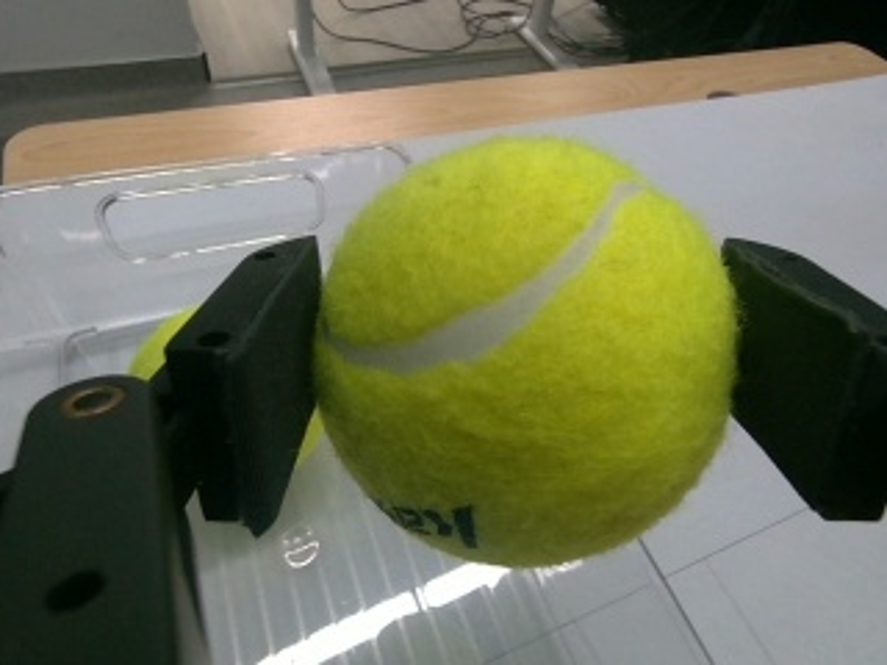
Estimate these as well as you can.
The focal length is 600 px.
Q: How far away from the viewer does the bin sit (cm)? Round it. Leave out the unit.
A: 23
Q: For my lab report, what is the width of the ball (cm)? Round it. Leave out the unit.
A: 5
